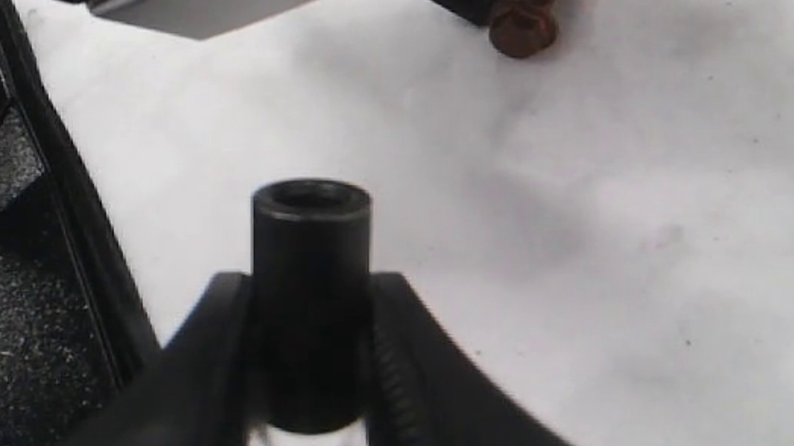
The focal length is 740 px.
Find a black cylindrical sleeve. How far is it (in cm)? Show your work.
Pixel: (311, 263)
Endpoints: (309, 179), (309, 434)
Size in the image = 434 - 179 = 255 px
Real size ≈ 3.7 cm
Distance from the camera = focal length × real size / size in the image = 740 × 3.7 / 255 = 10.7 cm
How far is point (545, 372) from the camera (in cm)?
17.2
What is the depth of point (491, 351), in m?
0.180
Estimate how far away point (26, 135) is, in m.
0.289
